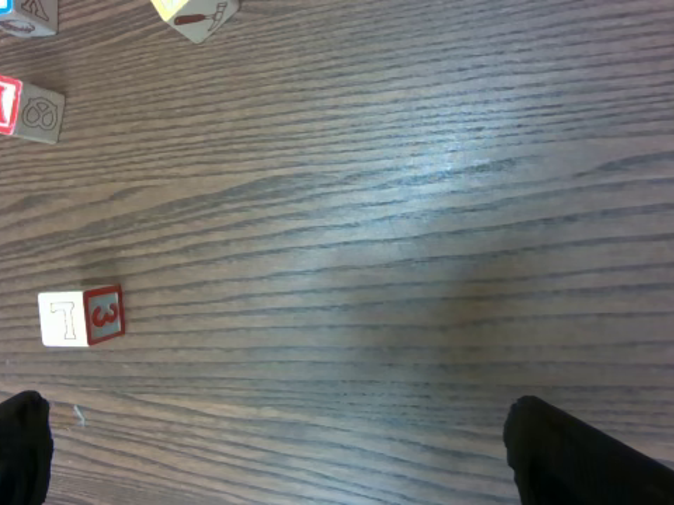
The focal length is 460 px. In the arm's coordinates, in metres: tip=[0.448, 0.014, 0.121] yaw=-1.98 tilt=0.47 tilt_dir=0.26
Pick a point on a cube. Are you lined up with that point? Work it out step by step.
Cube: at (83, 314)
Spot straight below the gripper: (371, 307)
Gap right in the picture ≈ -0.144 m
Gap up in the picture ≈ -0.008 m
Picture right, in the arm's axes = (cos(yaw), sin(yaw)) = (cos(-1.98), sin(-1.98)) = (-0.398, -0.917)
Picture up, in the arm's axes = (-sin(yaw), cos(yaw)) = (0.917, -0.398)
Move = gap right × picture right + gap up × picture up = -0.144 × (-0.398, -0.917) + (-0.008) × (0.917, -0.398) = (0.050, 0.135) m
Goal = tip + move = (0.448, 0.014) + (0.050, 0.135) = (0.498, 0.149) m
Distance to move = √(0.050² + 0.135²) = 0.144 m
Lined up (within 0.02 m)? 0.144 ≥ 0.02, so no
